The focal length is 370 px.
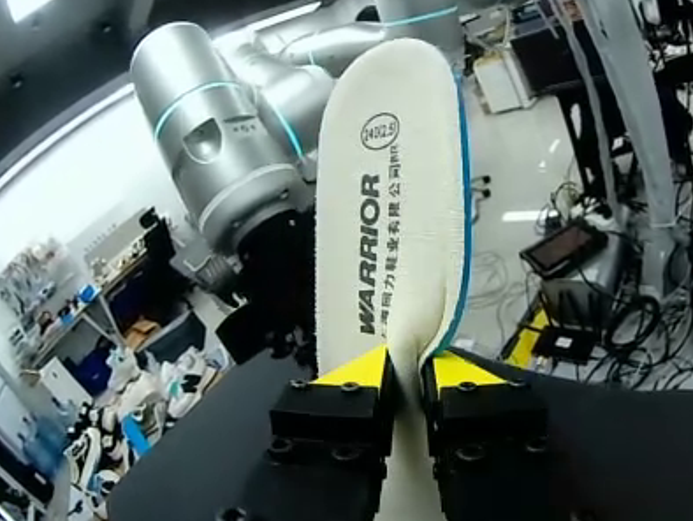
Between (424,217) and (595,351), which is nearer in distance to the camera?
(424,217)

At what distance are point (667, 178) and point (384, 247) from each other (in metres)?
1.017

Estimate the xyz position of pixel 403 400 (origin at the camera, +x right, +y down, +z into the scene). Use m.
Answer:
(0.017, 0.046, 0.114)

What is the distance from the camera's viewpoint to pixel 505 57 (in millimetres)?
3205

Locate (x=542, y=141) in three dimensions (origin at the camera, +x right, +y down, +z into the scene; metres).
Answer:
(1.562, -0.942, 2.579)

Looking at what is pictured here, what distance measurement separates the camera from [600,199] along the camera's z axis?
3.428 ft

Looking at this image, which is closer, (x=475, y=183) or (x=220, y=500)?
(x=220, y=500)

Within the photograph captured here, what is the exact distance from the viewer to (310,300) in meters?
0.264

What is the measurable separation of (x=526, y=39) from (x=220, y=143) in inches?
46.69

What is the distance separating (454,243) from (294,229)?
0.623 ft

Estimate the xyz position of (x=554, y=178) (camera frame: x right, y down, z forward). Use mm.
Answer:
(1327, -508, 2073)

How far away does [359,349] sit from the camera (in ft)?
0.429

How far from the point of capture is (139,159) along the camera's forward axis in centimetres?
406.2

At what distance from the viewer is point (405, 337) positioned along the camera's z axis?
115mm

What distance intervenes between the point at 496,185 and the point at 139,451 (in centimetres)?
256.2

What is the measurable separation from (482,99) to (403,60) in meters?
4.679

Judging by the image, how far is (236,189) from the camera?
0.261 metres

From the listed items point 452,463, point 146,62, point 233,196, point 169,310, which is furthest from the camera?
point 169,310

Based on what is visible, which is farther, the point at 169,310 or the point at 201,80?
the point at 169,310

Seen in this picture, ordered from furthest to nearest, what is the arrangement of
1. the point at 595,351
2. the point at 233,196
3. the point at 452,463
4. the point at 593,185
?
the point at 593,185, the point at 595,351, the point at 233,196, the point at 452,463

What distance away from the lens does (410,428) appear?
0.113 metres

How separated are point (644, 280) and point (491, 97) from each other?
3.316m

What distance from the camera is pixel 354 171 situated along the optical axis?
0.427 feet
